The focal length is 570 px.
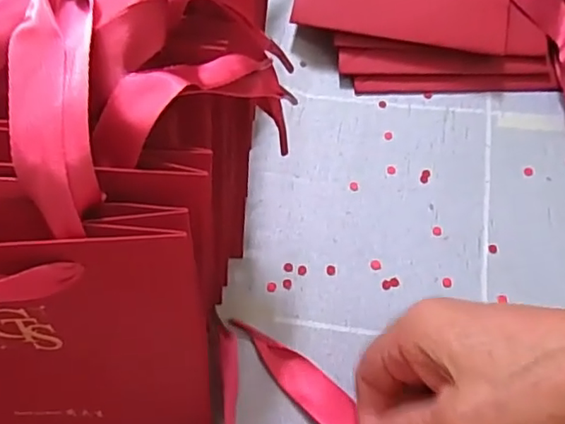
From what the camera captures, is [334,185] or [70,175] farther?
[334,185]

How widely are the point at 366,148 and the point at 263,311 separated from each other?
0.412 feet

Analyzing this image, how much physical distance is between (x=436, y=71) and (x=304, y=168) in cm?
11.6

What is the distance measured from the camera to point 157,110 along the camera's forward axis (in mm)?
187

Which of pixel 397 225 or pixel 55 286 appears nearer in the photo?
pixel 55 286

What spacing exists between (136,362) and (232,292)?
0.069 m

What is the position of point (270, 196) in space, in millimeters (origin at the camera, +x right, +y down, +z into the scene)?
(-8, -9, 336)

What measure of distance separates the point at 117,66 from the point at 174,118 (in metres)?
0.028

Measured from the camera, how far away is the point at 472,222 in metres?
0.336

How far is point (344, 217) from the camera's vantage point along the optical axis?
13.14 inches

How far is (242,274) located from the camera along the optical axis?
0.313 m

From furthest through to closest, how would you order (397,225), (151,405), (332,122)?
1. (332,122)
2. (397,225)
3. (151,405)

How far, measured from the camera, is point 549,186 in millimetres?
350

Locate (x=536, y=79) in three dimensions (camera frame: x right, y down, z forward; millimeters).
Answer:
(169, -88, 385)

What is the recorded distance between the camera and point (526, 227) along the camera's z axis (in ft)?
1.100

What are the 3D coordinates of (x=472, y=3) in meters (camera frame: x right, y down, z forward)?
(0.124, -0.136, 0.379)

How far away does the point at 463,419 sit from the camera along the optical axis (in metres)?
0.202

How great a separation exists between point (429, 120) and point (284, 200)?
113 millimetres

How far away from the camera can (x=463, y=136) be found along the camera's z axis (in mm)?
364

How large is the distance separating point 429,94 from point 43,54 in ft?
0.856

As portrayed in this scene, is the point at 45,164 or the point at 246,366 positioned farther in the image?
the point at 246,366

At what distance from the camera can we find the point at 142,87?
192 millimetres

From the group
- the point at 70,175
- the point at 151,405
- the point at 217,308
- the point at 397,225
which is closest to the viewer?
the point at 70,175
